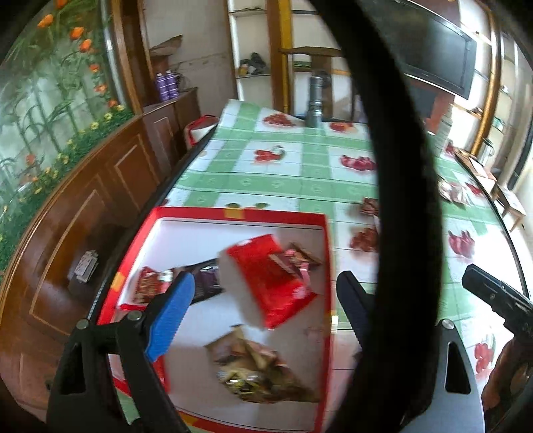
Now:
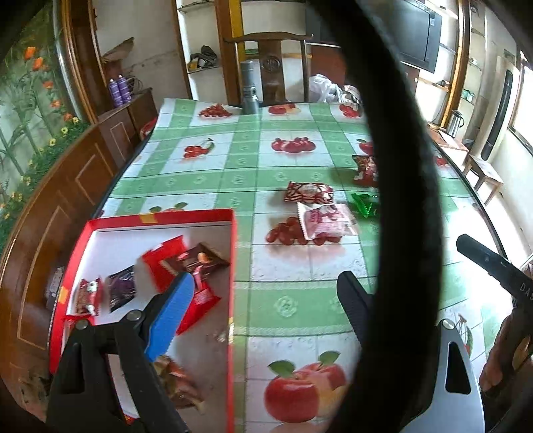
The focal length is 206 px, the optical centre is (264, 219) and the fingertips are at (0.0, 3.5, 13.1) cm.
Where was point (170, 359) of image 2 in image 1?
[275, 351]
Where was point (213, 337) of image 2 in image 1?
[311, 330]
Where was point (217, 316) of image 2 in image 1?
[314, 311]
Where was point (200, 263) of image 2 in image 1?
[295, 261]
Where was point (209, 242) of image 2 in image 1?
[301, 243]
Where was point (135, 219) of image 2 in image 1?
[216, 213]
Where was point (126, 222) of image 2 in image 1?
[203, 214]
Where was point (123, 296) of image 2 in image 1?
[208, 289]
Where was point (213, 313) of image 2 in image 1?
[310, 308]
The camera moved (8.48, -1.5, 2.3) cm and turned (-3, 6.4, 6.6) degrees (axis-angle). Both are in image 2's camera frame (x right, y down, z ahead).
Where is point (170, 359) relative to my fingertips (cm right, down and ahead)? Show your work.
Match in image 1: (275, 351)
Lens distortion: too large to triangulate
Depth ≈ 13.7 cm
Right of the camera ≈ -8.3 cm
Down from the camera ≈ 12.4 cm
From the fingertips = (right, down, depth) - fingertips = (-8.3, 12.4, 13.7) - (0.0, 3.5, 13.1) = (-8.3, 8.9, 0.6) cm
Would closing now pinch that exact spot? no
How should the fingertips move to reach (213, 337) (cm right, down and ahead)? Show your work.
Match in image 1: (311, 330)
Lens distortion: too large to triangulate
Depth ≈ 17.2 cm
Right of the camera ≈ -5.0 cm
Down from the camera ≈ 11.5 cm
From the fingertips = (right, down, depth) - fingertips = (-5.0, 11.5, 17.2) - (0.0, 3.5, 13.1) = (-5.0, 8.0, 4.1) cm
Would closing now pinch that exact spot? no
